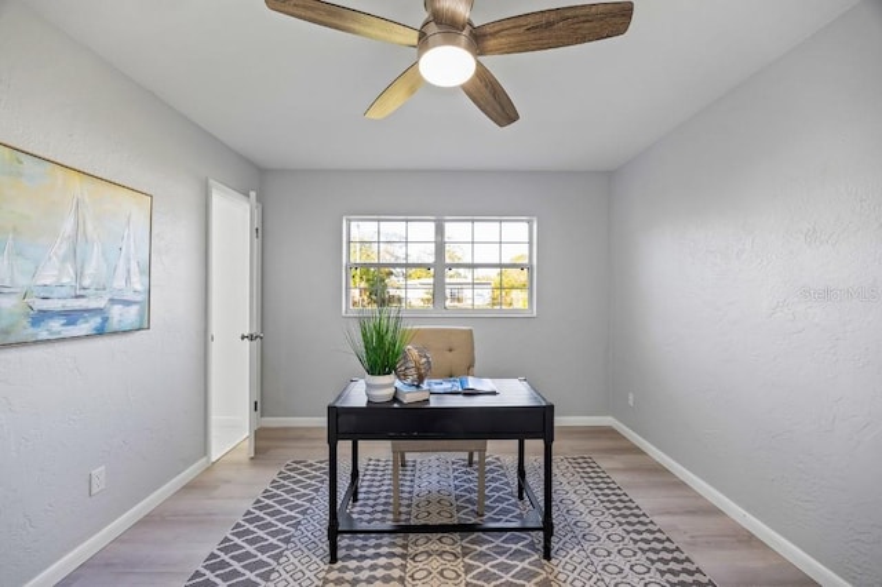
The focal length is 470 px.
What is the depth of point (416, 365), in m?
2.36
